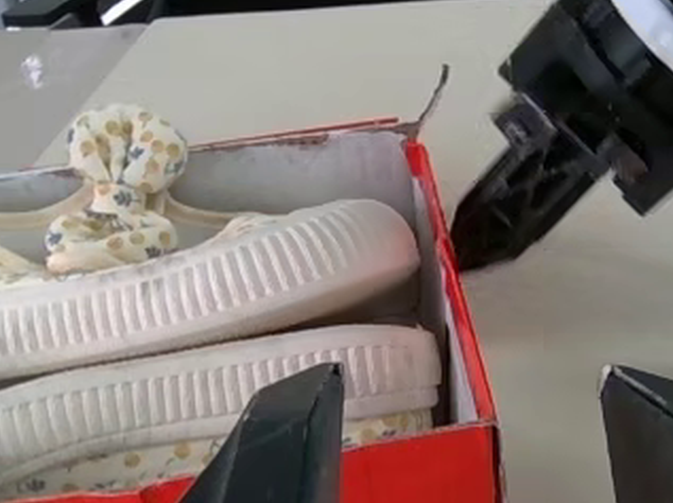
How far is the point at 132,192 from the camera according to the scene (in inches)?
11.13

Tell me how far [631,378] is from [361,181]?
0.224 meters

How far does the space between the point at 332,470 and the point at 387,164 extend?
227 millimetres

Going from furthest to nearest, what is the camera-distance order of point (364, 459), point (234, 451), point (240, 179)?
point (240, 179) > point (364, 459) > point (234, 451)

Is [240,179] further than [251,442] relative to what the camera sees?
Yes

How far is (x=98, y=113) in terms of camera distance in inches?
11.42

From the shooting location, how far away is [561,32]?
0.780ft

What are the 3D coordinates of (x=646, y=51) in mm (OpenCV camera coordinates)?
(83, -53, 225)

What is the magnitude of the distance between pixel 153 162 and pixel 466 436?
152 millimetres

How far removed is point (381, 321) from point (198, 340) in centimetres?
6.0

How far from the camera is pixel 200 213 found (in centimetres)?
29.4

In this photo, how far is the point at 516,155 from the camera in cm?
26.0

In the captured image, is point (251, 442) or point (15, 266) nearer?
point (251, 442)

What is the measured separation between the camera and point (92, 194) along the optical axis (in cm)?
29.0

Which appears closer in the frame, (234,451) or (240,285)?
(234,451)

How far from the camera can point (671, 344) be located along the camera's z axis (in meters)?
0.305

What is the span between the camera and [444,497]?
0.625ft

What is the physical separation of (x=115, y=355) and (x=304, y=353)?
0.054 m

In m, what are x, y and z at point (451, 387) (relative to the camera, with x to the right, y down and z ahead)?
(0.032, 0.038, 0.235)

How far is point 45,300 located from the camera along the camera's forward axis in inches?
9.67

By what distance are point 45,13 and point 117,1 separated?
13.2 centimetres

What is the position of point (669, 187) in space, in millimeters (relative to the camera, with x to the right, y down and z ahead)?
(102, -20, 255)

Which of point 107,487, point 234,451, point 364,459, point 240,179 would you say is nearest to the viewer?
point 234,451
